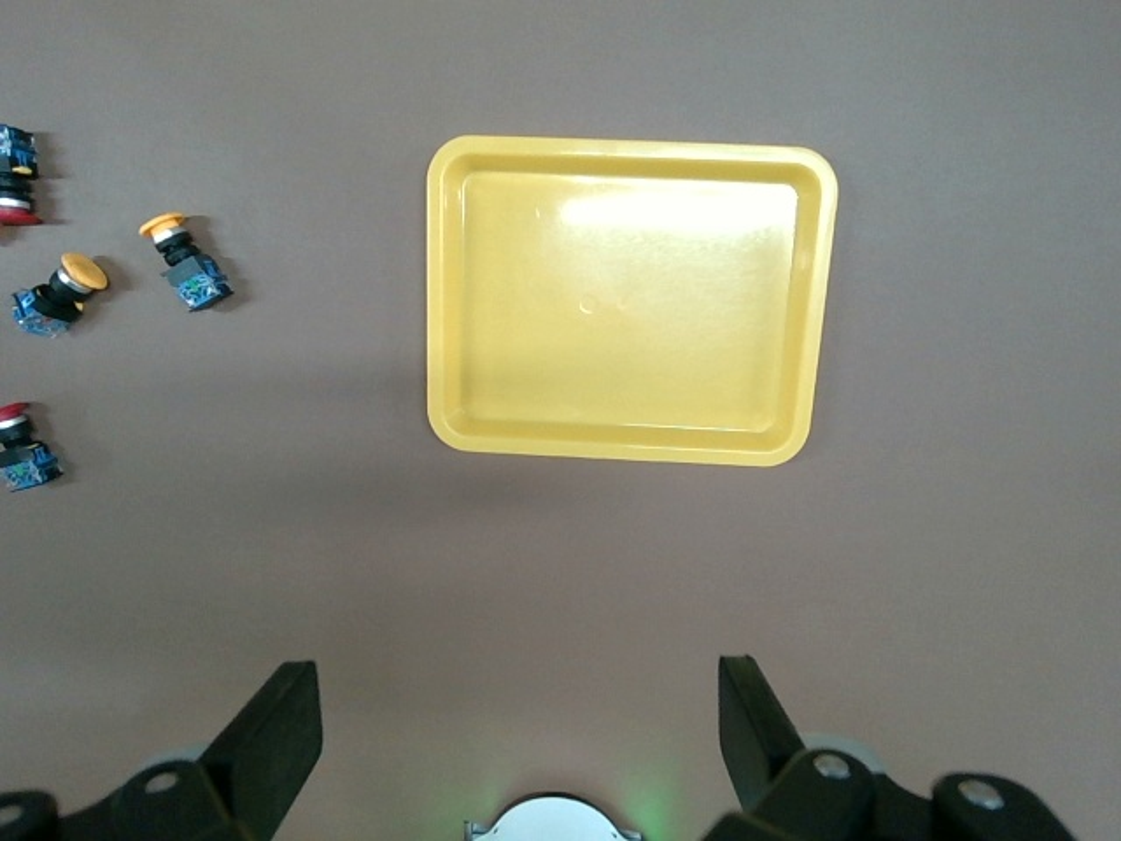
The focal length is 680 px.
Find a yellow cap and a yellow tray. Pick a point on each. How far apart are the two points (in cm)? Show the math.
Yellow cap: at (79, 267), depth ≈ 58.1 cm
Yellow tray: at (627, 288), depth ≈ 58.7 cm
Offset across the image ≈ 47.5 cm
Depth offset = 58.7 - 58.1 = 0.6 cm
Distance = sqrt(offset across the image^2 + depth offset^2) = sqrt(47.5^2 + 0.6^2) = 47.5 cm
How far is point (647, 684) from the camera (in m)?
0.666
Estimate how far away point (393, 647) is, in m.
0.674
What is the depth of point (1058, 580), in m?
0.619
